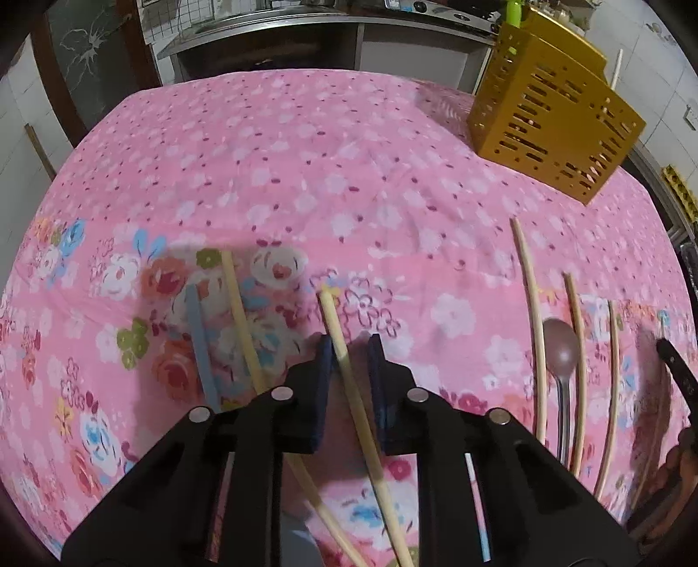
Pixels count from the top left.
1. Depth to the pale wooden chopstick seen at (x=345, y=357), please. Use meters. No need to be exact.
0.12 m
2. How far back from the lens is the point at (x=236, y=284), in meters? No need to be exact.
0.13 m
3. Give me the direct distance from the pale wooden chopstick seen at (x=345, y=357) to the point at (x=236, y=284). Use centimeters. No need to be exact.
7 cm
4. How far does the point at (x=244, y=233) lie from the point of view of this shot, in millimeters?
148 mm
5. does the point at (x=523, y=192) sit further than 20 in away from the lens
no
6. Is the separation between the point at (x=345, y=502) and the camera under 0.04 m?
no
